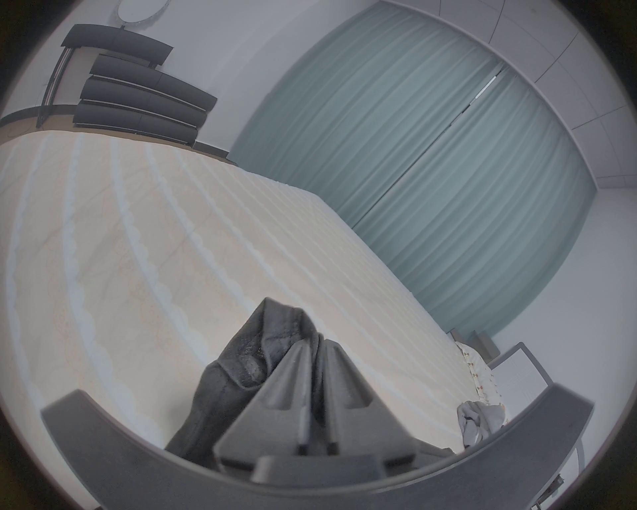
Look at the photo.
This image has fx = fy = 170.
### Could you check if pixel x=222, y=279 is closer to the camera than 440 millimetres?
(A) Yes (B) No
(A) Yes

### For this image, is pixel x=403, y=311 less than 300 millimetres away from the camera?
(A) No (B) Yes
(A) No

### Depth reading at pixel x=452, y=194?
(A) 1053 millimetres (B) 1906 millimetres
(A) 1053 millimetres

